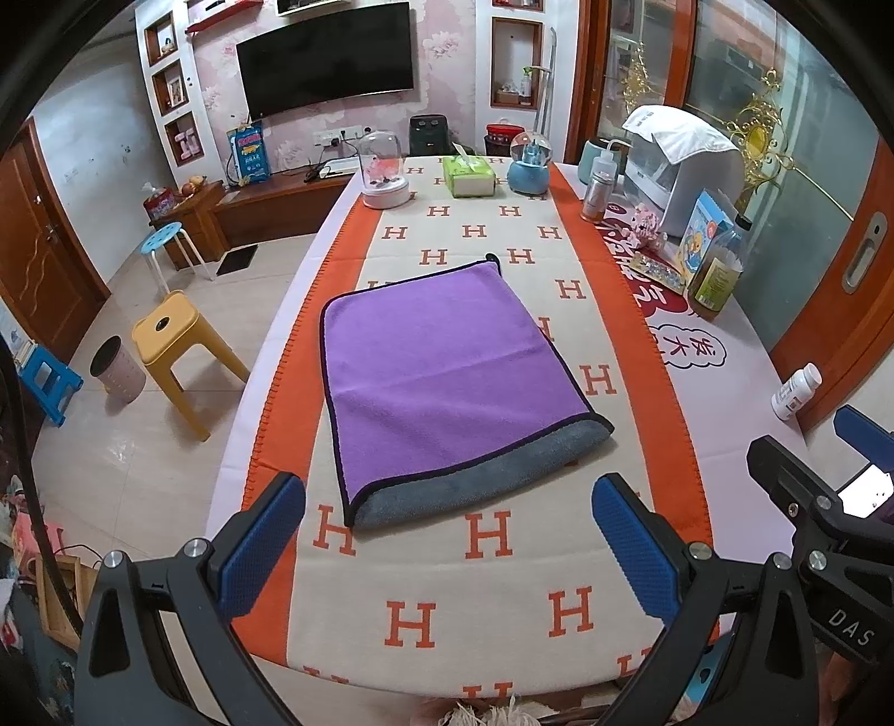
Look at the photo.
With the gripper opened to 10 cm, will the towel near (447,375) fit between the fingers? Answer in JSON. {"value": false}
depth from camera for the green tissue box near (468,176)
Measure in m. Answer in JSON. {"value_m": 0.653}
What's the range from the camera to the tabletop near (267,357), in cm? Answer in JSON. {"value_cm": 43.8}
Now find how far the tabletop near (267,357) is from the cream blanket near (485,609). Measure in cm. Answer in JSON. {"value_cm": 41.3}
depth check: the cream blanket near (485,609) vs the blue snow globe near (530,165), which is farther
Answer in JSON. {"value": "blue snow globe"}
